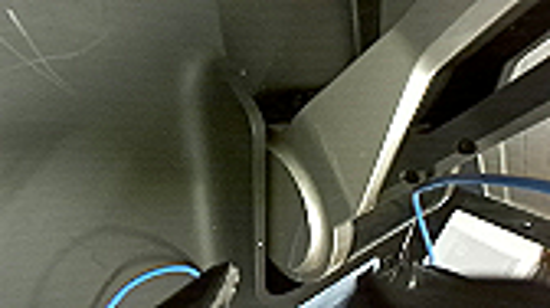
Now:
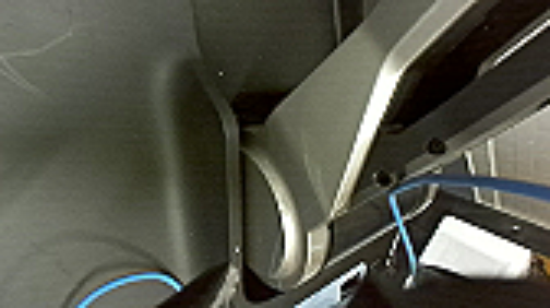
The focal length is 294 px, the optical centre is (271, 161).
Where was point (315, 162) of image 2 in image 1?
[342, 159]
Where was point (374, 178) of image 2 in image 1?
[402, 176]
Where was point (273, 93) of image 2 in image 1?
[295, 90]
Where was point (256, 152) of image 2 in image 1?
[282, 149]
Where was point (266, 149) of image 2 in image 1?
[292, 146]
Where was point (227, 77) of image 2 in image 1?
[250, 75]
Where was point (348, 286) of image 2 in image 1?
[362, 280]
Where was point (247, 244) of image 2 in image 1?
[270, 238]
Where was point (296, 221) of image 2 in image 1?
[322, 217]
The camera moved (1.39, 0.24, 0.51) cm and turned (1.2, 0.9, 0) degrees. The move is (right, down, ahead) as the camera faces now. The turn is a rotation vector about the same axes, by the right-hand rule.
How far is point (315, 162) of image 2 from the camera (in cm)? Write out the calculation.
Same point in image 1: (342, 159)
Lens distortion: small
Corrected for the turn = (342, 159) rotated by (-1.2, -0.9, 0) degrees = (337, 165)
Parallax in x = 337 - 315 = 22 px
Pixels from centre = 337 - 271 = 66 px
Depth = (focal length · move right - pixels from centre · move ahead) / parallax = (294 · 1.39 - 66 · 0.51) / 22 = (408.66 - 33.66) / 22 = 375 / 22 = 17.0 cm
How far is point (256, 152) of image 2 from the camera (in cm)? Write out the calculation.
Same point in image 1: (282, 149)
Lens distortion: small
Corrected for the turn = (282, 149) rotated by (-1.2, -0.9, 0) degrees = (277, 155)
Parallax in x = 277 - 256 = 21 px
Pixels from centre = 277 - 271 = 6 px
Depth = (focal length · move right - pixels from centre · move ahead) / parallax = (294 · 1.39 - 6 · 0.51) / 21 = (408.66 - 3.06) / 21 = 405.6 / 21 = 19.3 cm
